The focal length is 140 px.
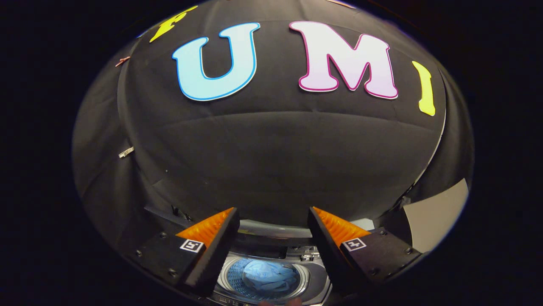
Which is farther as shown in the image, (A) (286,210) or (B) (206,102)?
(A) (286,210)

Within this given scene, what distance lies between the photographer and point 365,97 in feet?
1.05

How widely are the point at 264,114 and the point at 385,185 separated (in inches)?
26.04

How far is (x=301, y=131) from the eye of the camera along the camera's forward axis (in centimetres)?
41.7

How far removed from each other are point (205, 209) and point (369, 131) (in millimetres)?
1024

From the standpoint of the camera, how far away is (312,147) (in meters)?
0.45

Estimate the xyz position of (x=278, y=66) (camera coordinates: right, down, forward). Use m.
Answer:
(0.007, -0.291, 0.303)

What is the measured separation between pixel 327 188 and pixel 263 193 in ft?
0.93

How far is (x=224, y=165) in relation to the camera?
0.53 metres

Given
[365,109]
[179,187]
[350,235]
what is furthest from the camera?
[179,187]

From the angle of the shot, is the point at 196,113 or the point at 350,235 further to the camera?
the point at 196,113

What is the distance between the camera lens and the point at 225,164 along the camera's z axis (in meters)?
0.53

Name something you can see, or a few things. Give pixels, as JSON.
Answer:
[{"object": "washing machine", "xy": [315, 278]}, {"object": "pale panel", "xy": [437, 212]}]

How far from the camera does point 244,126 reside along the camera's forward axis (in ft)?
1.39

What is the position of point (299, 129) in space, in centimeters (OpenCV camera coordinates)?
(7.2, -10.3, 41.4)

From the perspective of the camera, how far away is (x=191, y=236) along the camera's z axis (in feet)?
0.26

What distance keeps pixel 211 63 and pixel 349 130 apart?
0.50 metres

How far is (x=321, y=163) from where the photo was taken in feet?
1.58
